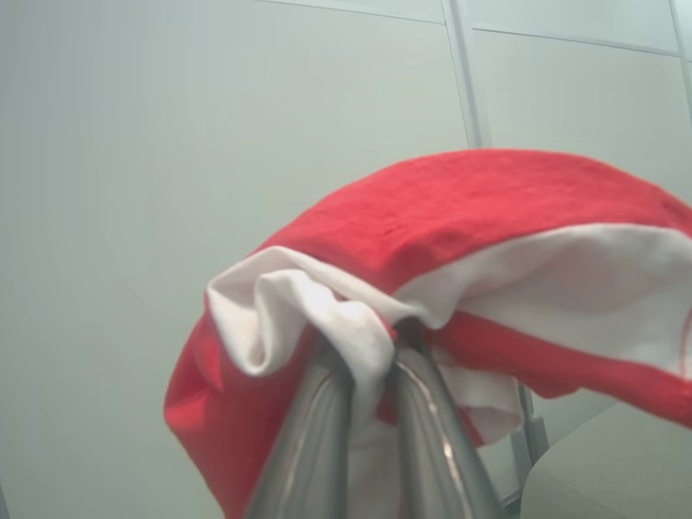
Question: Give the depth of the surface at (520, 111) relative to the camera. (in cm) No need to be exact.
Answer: 85 cm.

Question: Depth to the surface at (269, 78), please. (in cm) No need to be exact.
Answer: The camera is 63 cm from the surface at (269, 78).

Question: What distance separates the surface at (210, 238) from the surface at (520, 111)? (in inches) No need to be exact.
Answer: Approximately 31 in.

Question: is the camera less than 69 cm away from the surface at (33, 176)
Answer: yes

